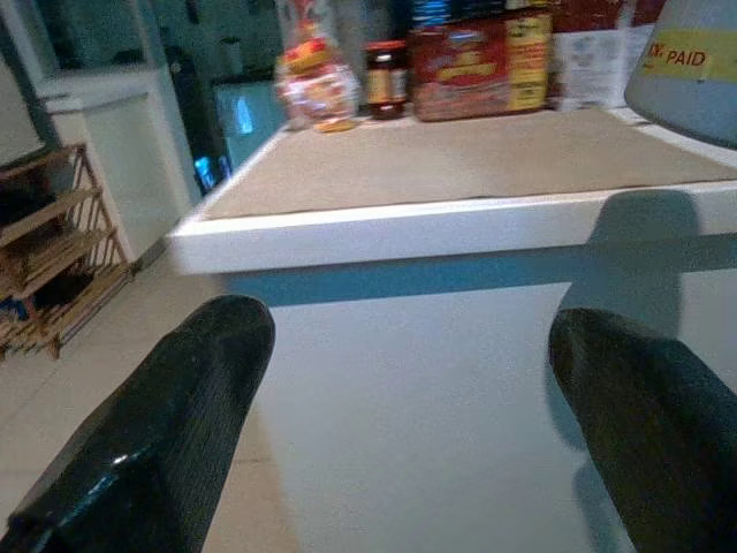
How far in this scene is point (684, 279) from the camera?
334 millimetres

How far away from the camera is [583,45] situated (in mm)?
569

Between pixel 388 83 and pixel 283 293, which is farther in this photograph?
pixel 388 83

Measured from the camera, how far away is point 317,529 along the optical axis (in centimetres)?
47.2

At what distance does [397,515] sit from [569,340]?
0.43 m

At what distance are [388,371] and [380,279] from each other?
8.6 centimetres

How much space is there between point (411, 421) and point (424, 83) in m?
0.42

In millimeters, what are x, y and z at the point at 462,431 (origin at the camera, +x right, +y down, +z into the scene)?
(76, 135, 405)

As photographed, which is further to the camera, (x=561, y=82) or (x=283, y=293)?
(x=561, y=82)

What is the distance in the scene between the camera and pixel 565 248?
0.32 metres

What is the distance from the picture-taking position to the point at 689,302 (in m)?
0.34

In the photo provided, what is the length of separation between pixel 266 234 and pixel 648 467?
0.858 feet

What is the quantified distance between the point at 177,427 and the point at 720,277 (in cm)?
38.6

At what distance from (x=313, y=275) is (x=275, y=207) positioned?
0.205 feet

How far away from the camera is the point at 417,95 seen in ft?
2.01

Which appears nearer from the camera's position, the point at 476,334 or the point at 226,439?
the point at 226,439

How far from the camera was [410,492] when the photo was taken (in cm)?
44.5

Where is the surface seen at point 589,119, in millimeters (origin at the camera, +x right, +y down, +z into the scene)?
(243, -178, 531)

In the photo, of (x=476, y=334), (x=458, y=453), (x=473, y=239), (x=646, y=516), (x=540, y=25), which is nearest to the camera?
(x=646, y=516)

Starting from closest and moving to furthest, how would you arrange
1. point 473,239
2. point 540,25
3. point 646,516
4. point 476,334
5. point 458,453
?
point 646,516, point 473,239, point 476,334, point 458,453, point 540,25

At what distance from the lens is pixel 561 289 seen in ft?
1.10

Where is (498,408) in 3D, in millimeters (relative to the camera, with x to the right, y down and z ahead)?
(103, 111, 393)

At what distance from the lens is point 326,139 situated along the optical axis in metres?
0.56
